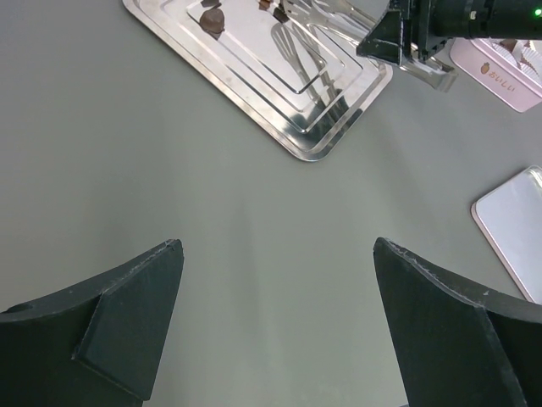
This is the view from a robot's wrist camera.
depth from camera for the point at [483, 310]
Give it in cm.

That's 6.9 centimetres.

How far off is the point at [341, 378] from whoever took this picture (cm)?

About 36.2 centimetres from the camera.

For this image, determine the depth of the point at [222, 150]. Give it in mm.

That's 404 millimetres.

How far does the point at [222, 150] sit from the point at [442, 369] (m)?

That's roughly 0.354 metres.

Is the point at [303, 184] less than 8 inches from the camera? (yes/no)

no

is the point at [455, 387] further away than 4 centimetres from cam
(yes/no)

yes

